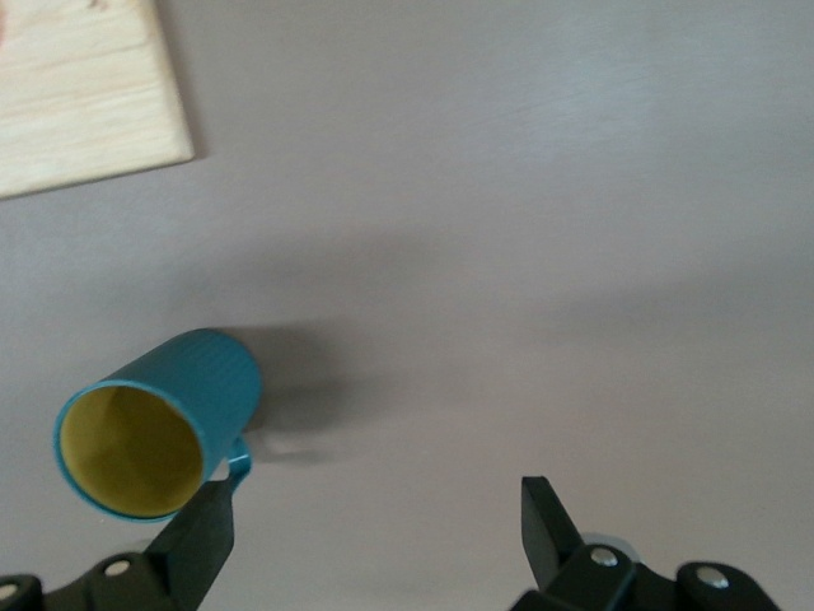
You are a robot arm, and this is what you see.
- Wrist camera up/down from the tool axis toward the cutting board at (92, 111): Up
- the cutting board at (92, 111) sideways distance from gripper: Left 171 mm
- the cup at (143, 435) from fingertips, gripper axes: Left 154 mm, down 36 mm, forward 137 mm
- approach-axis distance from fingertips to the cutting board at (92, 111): 138 mm
